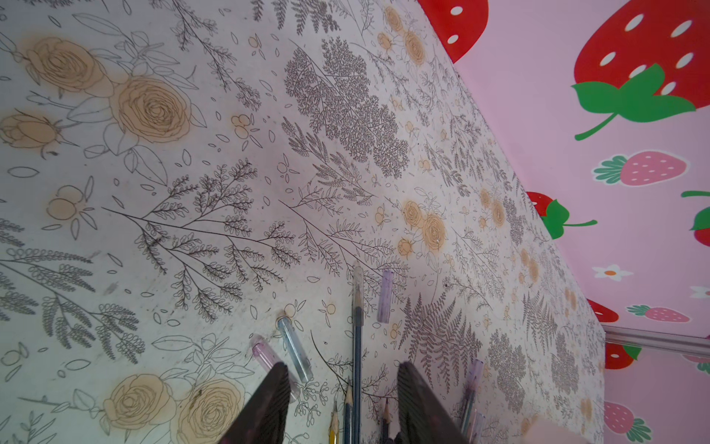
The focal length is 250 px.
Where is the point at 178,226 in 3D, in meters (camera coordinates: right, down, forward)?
(-0.103, -0.002, 0.152)

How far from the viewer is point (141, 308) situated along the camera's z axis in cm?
13.8

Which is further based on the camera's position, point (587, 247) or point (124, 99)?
point (587, 247)

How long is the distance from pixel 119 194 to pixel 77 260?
0.120 feet

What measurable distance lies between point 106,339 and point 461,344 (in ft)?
1.06

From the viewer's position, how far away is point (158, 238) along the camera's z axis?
0.480 feet

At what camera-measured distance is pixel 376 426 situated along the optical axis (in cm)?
21.7

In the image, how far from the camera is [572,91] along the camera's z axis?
348 millimetres

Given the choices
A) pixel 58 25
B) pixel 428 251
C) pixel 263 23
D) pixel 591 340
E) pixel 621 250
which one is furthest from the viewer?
pixel 591 340

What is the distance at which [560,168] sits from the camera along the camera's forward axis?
0.43 m

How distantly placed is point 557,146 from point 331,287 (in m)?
0.45

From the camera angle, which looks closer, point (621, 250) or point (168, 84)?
point (168, 84)

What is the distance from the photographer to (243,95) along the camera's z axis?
0.604 feet

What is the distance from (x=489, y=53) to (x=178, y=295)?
46.1 cm

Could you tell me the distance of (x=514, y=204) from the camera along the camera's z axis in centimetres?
42.5

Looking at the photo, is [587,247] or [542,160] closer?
[542,160]

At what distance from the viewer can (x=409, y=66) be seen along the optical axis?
301 mm

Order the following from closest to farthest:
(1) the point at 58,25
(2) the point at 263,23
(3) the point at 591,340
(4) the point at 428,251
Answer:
(1) the point at 58,25
(2) the point at 263,23
(4) the point at 428,251
(3) the point at 591,340

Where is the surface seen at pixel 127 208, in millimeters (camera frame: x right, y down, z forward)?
(-123, -12, 140)

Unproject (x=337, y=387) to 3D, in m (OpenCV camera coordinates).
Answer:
(-0.007, 0.118, 0.200)

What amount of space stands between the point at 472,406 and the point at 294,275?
0.891 feet

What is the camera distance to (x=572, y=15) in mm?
297

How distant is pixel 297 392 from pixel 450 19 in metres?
0.46
